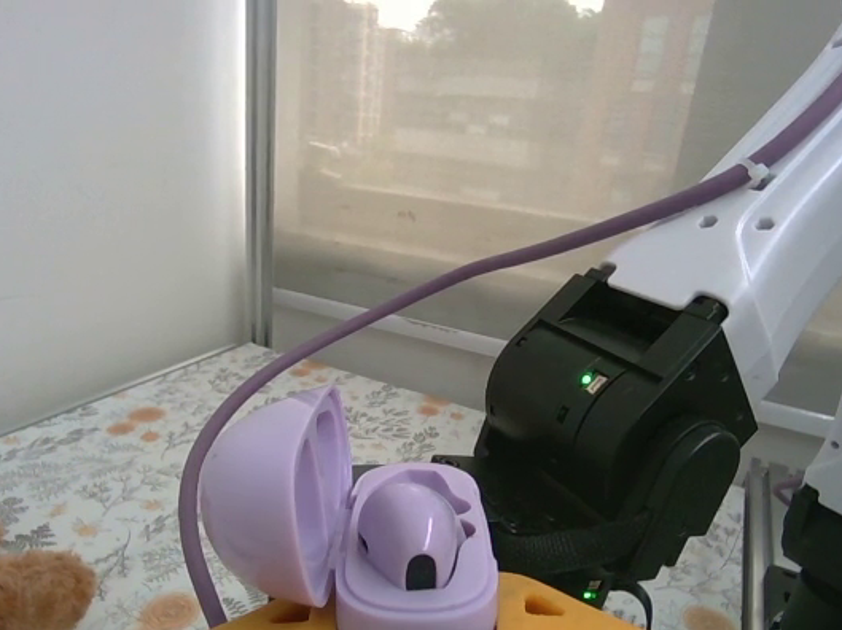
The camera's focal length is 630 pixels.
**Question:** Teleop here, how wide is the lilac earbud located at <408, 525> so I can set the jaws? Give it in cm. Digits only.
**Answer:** 1.3

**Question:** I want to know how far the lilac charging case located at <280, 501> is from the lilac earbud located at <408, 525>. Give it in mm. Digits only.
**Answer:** 15

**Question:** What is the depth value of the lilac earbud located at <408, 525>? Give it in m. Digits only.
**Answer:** 0.074

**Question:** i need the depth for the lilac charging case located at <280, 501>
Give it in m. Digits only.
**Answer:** 0.071

